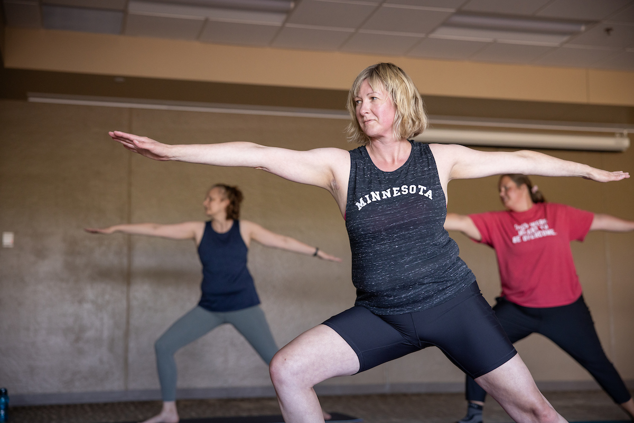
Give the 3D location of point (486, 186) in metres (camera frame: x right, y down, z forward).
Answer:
(1.71, -0.25, 5.84)

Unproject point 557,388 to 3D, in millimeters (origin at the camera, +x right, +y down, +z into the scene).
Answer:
(2365, 1737, 5703)

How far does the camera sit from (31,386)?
4.79m

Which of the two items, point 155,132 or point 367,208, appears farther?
point 155,132

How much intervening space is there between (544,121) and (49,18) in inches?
183

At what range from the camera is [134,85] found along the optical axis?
4684 mm

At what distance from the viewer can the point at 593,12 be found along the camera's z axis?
4.13m

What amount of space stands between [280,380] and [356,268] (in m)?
0.41

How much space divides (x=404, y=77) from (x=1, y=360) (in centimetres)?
442

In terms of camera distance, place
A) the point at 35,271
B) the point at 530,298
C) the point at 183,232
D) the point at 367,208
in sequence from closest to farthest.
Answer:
the point at 367,208
the point at 530,298
the point at 183,232
the point at 35,271

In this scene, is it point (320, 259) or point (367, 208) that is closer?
point (367, 208)

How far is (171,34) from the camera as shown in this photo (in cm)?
441

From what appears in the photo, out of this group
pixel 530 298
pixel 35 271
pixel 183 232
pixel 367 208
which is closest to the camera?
pixel 367 208

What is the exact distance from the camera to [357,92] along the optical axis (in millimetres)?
1841

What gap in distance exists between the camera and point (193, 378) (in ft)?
16.6

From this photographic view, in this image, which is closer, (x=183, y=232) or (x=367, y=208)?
(x=367, y=208)

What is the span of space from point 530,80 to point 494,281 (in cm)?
195

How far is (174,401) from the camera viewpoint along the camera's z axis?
3572mm

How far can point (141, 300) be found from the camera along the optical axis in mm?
5074

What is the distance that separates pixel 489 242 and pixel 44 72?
11.2 feet

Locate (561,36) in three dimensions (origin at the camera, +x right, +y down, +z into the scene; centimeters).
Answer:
(192, -138, 456)

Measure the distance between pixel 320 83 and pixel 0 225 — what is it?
2.94 m

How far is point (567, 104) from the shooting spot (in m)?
5.31
